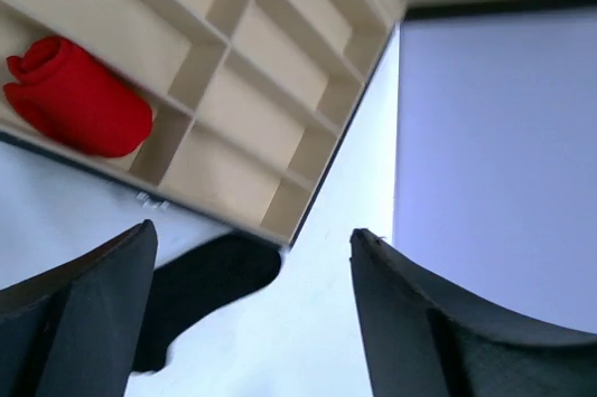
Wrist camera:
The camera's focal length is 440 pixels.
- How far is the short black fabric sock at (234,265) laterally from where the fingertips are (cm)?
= left 3.0
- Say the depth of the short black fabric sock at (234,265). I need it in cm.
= 43.1
